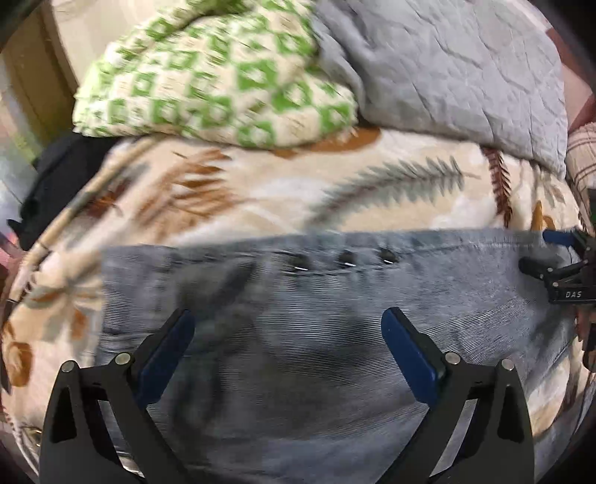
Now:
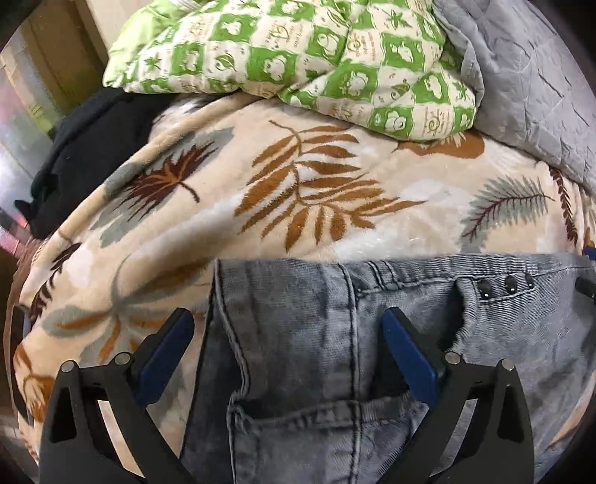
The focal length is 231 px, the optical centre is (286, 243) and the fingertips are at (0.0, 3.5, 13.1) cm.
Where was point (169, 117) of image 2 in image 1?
[112, 154]
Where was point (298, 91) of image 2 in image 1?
[185, 127]
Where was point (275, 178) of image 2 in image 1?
[159, 196]
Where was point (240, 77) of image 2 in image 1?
[148, 123]
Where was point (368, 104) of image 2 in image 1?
[231, 127]
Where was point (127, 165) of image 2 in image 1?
[83, 193]
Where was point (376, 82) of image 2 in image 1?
[232, 108]
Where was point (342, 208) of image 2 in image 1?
[196, 211]
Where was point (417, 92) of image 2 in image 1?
[277, 104]
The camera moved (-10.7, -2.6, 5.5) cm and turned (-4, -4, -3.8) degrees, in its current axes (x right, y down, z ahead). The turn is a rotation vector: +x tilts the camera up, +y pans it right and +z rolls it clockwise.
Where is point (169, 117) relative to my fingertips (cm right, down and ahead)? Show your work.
In image 1: (112, 154)
Lens distortion: too large to triangulate
Depth ≈ 21.8 cm
Right of the camera ≈ -14.0 cm
Down from the camera ≈ -15.1 cm
From the fingertips = (right, down, depth) - fingertips = (-14.0, -15.1, 21.8) - (0.0, 3.5, 13.1) = (-14.0, -18.6, 8.7) cm
Between the fingers? no
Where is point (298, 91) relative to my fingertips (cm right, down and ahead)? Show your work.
In image 1: (185, 127)
Lens distortion: too large to triangulate
Depth ≈ 18.4 cm
Right of the camera ≈ 1.1 cm
Down from the camera ≈ -14.4 cm
From the fingertips = (right, down, depth) - fingertips = (1.1, -14.4, 18.4) - (0.0, 3.5, 13.1) = (1.1, -17.9, 5.3) cm
Between the fingers? no
